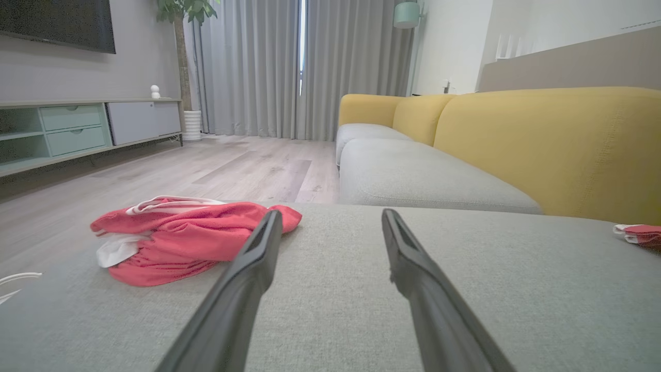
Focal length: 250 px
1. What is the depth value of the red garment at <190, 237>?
10.5 inches
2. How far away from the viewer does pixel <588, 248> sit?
15.1 inches
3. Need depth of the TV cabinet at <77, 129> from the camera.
62.4 inches
